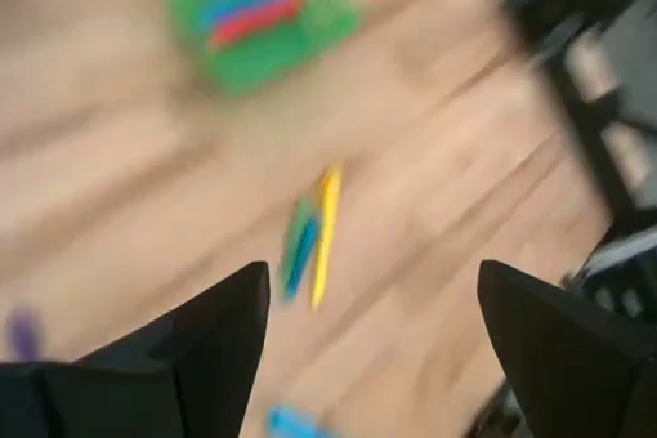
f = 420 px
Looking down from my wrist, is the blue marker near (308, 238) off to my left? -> yes
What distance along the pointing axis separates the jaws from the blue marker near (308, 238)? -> about 274 millimeters
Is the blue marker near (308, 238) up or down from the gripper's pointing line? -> down
